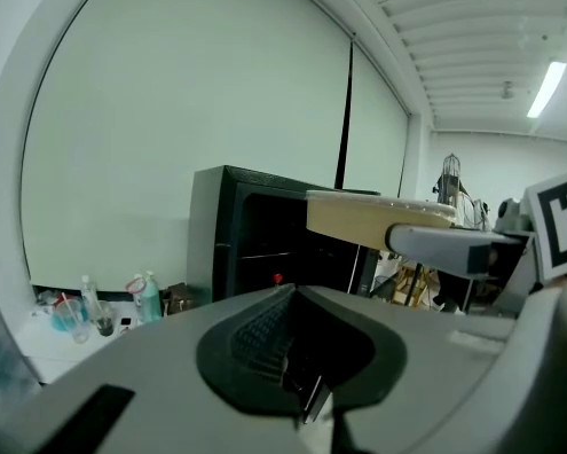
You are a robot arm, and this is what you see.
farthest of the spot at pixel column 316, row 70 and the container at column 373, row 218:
the spot at pixel column 316, row 70
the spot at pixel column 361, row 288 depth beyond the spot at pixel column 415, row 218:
12.8 inches
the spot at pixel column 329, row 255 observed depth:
19.4 inches
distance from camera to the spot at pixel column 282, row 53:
27.6 inches
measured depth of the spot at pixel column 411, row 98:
64.3 inches
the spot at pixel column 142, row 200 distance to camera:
22.6 inches
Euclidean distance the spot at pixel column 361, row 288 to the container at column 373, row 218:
14.6 inches
